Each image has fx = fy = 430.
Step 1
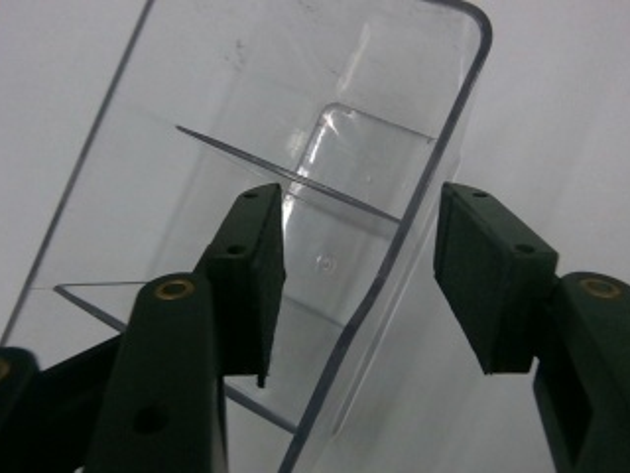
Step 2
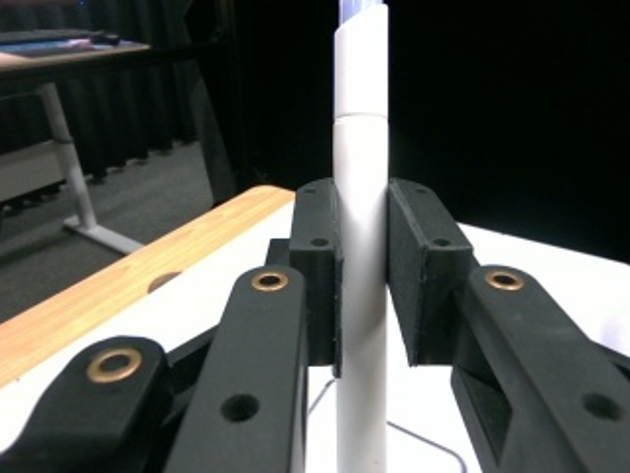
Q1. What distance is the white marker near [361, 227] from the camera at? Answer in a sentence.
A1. The camera is separated from the white marker near [361, 227] by 0.10 m.

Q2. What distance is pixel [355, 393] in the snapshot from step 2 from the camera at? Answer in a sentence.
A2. Looking through the camera, pixel [355, 393] in the snapshot from step 2 is about 0.11 m away.

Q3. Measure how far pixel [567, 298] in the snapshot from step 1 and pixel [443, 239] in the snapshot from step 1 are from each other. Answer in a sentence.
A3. In the real scene, pixel [567, 298] in the snapshot from step 1 and pixel [443, 239] in the snapshot from step 1 are separated by 0.04 m, point to point.

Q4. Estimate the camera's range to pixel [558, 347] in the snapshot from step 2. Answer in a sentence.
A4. The estimated depth of pixel [558, 347] in the snapshot from step 2 from the camera is 0.06 m.

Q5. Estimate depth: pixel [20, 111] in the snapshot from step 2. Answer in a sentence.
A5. Pixel [20, 111] in the snapshot from step 2 sits 1.80 m from the camera.

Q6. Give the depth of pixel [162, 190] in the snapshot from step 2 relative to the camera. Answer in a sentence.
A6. Pixel [162, 190] in the snapshot from step 2 lies at roughly 2.13 m from the camera.

